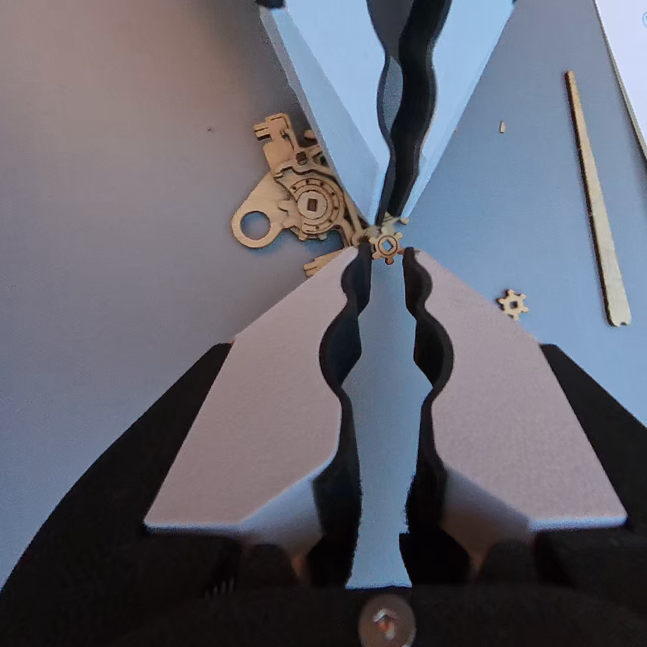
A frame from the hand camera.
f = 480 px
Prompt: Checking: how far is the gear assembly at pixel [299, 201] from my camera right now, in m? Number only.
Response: 0.165

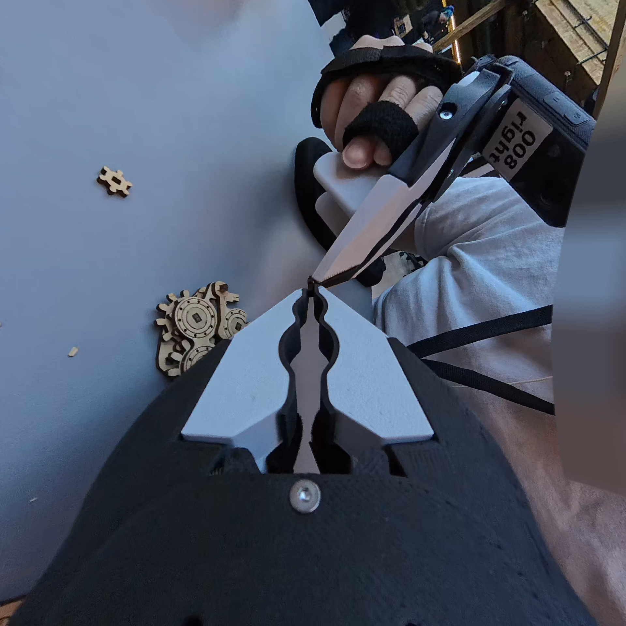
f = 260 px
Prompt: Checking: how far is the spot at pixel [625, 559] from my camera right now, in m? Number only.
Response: 0.164

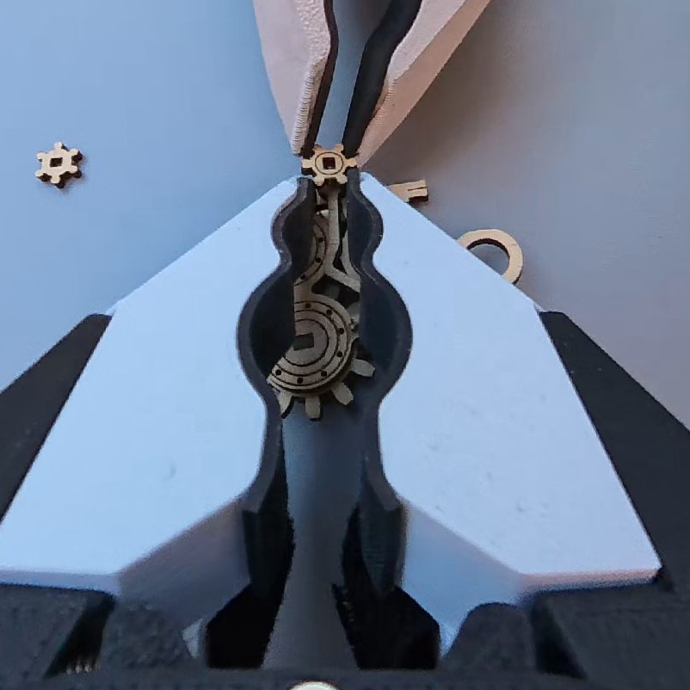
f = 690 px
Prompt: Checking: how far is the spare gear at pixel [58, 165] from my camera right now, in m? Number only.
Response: 0.172

